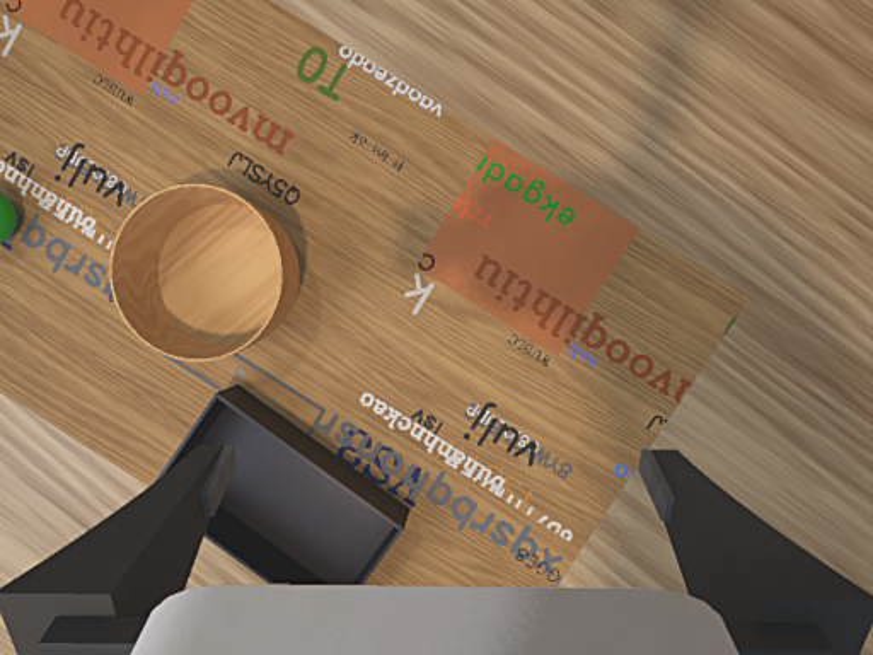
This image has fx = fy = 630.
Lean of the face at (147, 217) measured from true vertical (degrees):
4
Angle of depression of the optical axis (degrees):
85
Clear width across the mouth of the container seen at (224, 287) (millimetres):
101
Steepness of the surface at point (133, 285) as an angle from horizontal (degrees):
86
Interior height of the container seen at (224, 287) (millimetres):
48
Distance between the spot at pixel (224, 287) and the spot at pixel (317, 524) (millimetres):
170
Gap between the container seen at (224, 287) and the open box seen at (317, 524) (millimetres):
21
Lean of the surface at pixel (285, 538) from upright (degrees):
90
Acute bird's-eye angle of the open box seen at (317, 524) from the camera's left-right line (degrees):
36
